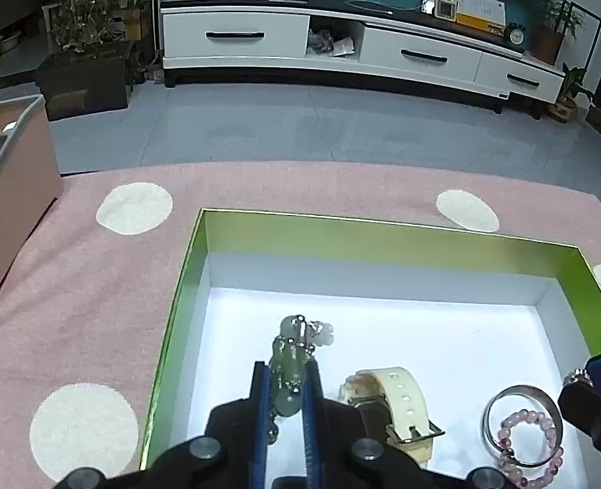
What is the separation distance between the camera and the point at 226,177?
36.8 centimetres

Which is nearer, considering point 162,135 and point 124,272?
point 124,272

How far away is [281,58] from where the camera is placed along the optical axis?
1548 millimetres

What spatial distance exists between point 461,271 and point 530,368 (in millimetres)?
96

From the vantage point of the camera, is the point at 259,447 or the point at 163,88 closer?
the point at 259,447

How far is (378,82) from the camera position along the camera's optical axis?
1.713 m

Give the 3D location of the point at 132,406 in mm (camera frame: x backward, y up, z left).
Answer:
(-205, -96, 101)

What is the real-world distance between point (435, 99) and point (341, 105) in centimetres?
56.2

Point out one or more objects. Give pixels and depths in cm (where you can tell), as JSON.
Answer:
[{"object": "pale green bead bracelet", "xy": [291, 363]}, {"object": "white floor", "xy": [418, 340], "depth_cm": 26.1}, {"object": "silver bangle", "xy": [520, 417]}, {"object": "pink bead bracelet", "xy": [533, 446]}, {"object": "TV cabinet", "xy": [348, 46], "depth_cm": 160.3}, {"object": "cream watch", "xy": [389, 404], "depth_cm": 16.0}]

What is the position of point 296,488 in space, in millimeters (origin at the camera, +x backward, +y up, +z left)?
(-134, -96, 0)

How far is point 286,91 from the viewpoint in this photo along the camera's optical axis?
1.643 m

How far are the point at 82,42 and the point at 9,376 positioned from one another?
1.700 metres

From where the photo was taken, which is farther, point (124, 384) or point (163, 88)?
point (163, 88)

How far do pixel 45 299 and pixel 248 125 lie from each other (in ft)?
4.084

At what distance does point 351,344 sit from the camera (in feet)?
0.835

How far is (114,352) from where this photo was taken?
229mm

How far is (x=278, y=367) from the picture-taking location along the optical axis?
12.2 cm

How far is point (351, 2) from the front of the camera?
1.554 m
